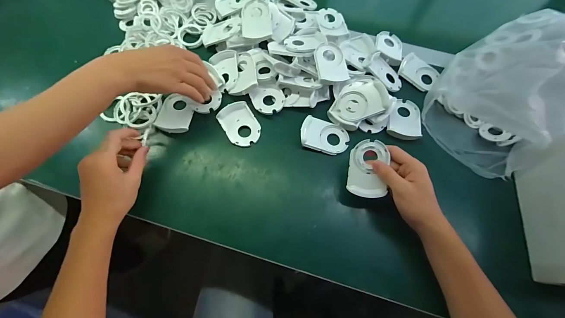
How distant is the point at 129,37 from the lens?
508 millimetres

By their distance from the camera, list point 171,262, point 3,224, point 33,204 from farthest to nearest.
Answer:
1. point 171,262
2. point 33,204
3. point 3,224

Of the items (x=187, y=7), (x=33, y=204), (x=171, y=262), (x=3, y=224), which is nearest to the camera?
(x=3, y=224)

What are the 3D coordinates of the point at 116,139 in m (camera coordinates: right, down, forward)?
(-0.219, -0.026, 0.344)

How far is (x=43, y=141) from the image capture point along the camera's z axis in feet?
0.95

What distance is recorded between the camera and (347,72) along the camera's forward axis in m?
0.47

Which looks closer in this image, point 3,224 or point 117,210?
point 117,210

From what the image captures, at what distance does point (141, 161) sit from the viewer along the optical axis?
0.38 metres

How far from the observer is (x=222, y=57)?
49.7 cm

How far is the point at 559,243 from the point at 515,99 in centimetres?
20.0

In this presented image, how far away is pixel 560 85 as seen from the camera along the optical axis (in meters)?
0.37

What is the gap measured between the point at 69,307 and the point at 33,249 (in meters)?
0.22

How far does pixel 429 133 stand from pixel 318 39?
27.9cm

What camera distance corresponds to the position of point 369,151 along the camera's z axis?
39.1cm

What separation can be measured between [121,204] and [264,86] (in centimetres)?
30.0

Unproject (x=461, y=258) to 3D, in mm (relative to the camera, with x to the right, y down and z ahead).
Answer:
(227, 126, 331)

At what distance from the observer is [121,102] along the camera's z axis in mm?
466

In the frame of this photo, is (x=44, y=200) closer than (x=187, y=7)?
Yes

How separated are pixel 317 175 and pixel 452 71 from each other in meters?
0.31

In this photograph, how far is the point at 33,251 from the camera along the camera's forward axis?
0.45m

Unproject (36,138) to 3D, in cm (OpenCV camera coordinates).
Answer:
(-26.9, -2.2, 28.5)

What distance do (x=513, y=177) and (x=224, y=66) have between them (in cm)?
53.3

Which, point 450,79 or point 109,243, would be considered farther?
point 450,79
